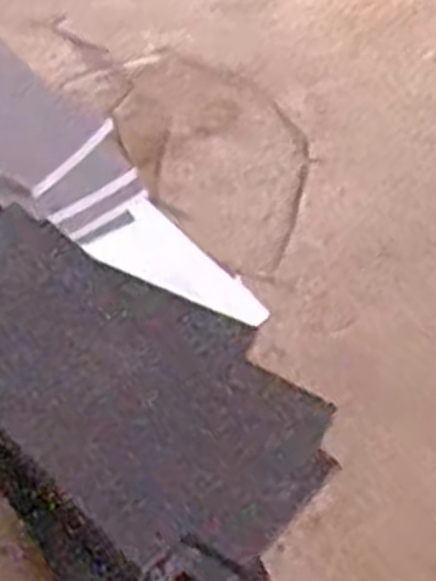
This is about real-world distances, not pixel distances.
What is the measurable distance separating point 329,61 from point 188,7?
0.178 m

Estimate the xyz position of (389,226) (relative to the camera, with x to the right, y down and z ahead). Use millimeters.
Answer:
(161, -62, 976)

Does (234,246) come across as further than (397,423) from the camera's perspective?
Yes

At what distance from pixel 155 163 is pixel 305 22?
299 mm

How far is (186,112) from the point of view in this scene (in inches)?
41.65

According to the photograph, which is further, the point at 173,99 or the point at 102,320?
the point at 173,99

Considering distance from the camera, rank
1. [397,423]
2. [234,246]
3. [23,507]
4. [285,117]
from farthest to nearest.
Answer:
[285,117], [234,246], [397,423], [23,507]

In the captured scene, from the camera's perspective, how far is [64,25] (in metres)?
1.094

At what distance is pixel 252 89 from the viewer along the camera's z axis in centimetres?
108.2

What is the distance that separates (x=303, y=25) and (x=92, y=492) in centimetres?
64.2

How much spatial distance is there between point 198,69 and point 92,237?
293 mm

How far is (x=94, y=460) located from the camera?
2.458 ft

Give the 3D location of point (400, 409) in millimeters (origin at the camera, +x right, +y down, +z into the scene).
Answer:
(148, 96, 860)

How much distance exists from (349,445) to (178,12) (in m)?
0.563

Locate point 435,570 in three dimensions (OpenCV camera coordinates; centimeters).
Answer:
(15.7, 20.4, 77.8)

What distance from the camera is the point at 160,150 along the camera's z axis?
1.010 metres

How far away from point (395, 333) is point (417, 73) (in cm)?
33.8

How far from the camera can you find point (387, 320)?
35.89 inches

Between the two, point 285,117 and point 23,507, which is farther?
point 285,117

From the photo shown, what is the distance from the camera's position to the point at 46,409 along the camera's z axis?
0.767m

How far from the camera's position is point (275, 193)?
3.248ft

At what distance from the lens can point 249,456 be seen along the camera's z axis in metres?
0.745

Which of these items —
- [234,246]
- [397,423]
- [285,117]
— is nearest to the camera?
[397,423]
